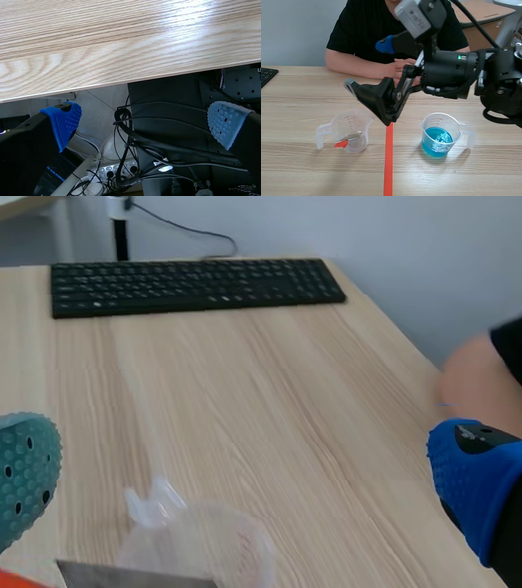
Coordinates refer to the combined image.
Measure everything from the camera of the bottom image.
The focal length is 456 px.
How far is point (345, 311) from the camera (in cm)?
68.3
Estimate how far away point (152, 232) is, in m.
0.886
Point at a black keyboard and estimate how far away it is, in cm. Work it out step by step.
Location: (197, 284)
Opposite edges: (51, 291), (335, 283)
Size in pixels = sqrt((335 - 51)^2 + (291 - 283)^2) = 284 px
Physical size ≈ 40.8 cm
Depth = focal length * physical size / size in pixels = 456 * 40.8 / 284 = 65.5 cm
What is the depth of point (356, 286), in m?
0.816
